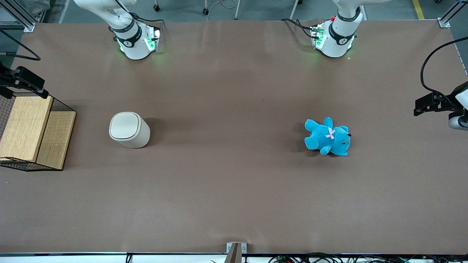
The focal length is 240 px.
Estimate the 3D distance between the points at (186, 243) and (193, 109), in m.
0.598
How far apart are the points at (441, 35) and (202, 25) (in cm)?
131.8
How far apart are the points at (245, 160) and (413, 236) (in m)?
0.737
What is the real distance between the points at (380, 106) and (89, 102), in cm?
143.9
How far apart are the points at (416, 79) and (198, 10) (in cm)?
203.7
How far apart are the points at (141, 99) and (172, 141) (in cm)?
28.2
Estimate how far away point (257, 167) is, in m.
1.075
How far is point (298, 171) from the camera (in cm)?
106.5
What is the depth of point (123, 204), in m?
1.034
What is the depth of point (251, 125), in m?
1.145
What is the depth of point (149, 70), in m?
1.274
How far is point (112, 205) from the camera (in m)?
1.032
